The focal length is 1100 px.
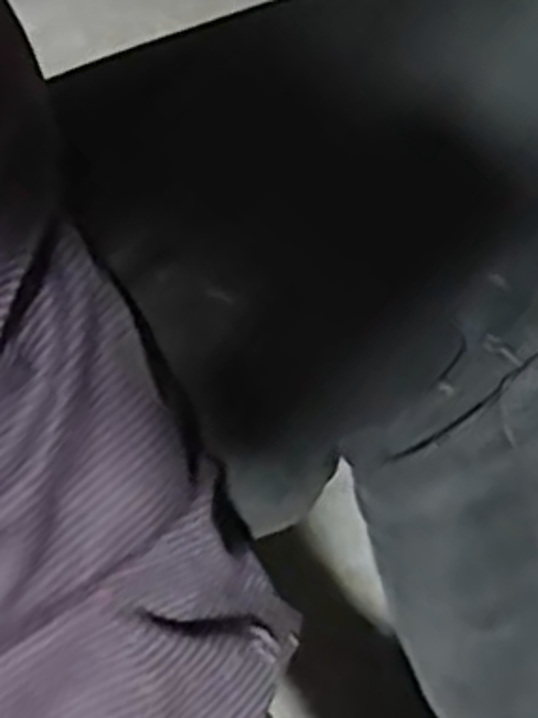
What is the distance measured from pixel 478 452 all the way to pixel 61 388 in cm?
11.6

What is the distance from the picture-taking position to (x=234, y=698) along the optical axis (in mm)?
279

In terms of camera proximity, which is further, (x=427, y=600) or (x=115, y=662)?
(x=427, y=600)

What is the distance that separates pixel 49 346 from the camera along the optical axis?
0.866 ft

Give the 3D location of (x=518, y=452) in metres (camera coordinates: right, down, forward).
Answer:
(0.068, 0.025, 0.299)

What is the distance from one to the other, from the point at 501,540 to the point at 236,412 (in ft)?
0.300

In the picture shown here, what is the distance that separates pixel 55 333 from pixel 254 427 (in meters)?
0.059

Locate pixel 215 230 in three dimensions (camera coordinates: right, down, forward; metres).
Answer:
(-0.013, -0.032, 0.278)

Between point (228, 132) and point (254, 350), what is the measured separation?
0.182ft

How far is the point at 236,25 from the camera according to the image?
10.87 inches

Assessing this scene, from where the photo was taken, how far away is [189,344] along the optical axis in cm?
28.7

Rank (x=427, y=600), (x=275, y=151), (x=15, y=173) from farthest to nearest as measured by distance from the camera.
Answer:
(x=427, y=600) > (x=275, y=151) > (x=15, y=173)

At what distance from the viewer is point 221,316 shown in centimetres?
28.0

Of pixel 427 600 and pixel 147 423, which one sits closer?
pixel 147 423

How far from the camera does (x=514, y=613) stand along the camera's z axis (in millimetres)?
341

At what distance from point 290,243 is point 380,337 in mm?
32

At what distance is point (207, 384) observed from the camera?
0.290 meters

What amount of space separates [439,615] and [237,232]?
0.506 feet

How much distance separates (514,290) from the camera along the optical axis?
264 millimetres

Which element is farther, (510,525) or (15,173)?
(510,525)

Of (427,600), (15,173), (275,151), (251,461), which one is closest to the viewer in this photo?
(15,173)

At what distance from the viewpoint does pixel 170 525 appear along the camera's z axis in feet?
0.894

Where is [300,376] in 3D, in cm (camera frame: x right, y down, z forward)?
(0.8, 0.4, 28.3)
